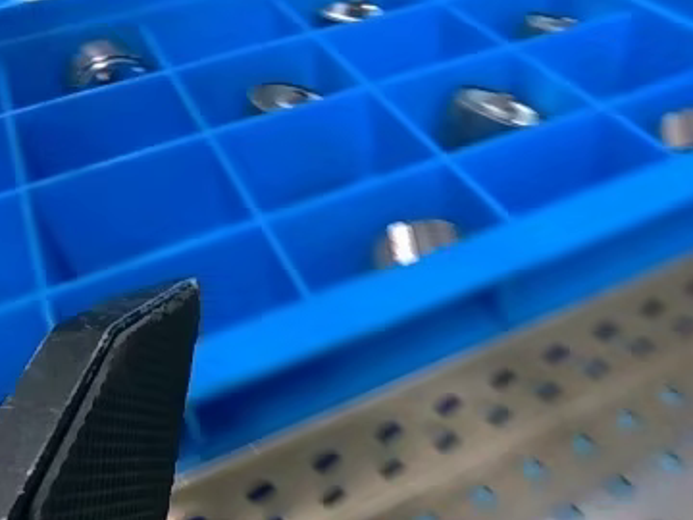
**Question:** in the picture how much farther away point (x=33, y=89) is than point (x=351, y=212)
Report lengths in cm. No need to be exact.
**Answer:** My estimate is 9 centimetres.

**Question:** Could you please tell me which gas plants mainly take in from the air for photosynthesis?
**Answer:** Plants mainly take in carbon dioxide for photosynthesis.

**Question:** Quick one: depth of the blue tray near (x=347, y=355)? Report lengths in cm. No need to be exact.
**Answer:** Estimated at 15 centimetres.

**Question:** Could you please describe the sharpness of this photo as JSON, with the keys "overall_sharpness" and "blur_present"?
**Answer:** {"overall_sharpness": "soft", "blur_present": true}

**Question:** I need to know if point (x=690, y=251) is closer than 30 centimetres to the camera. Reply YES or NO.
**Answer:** YES

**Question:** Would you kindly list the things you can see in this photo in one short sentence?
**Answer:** I can see a divided blue tray, several shiny metal parts, a dark gripper finger and a perforated metal surface.

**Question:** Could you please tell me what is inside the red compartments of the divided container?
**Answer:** The compartments are actually blue rather than red, and some of them hold shiny silver metal parts.

